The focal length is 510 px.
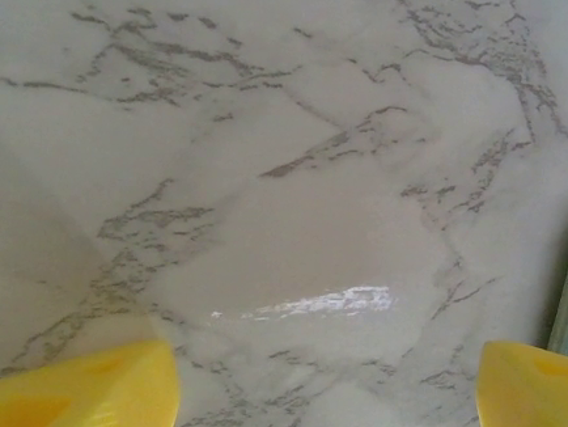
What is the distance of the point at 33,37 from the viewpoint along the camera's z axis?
0.229 ft

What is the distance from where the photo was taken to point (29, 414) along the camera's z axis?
0.244 ft

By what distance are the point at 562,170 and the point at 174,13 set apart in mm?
89

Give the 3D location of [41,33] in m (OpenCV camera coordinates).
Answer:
(-0.032, -0.024, 0.070)

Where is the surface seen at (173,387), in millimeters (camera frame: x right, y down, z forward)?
(-20, 32, 95)

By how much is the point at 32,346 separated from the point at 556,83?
0.360ft

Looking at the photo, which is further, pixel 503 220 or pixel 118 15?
pixel 503 220

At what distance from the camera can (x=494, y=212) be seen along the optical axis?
4.26 inches

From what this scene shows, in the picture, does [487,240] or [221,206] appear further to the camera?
[487,240]

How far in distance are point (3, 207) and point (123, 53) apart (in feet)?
0.092

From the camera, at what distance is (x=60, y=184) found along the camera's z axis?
0.077 meters

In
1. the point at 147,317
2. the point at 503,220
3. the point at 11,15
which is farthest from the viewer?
the point at 503,220

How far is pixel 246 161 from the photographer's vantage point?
8.6cm

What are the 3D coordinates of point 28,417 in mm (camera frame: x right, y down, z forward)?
(-36, 29, 75)

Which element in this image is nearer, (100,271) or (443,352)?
(100,271)

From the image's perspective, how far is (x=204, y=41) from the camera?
0.077 metres

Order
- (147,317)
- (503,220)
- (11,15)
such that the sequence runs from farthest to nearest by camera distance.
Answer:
(503,220), (147,317), (11,15)

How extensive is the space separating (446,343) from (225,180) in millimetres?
67

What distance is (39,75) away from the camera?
7.1 centimetres

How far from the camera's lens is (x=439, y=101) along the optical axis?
9.4cm

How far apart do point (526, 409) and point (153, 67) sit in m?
0.073

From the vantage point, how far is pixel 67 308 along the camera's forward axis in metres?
0.084
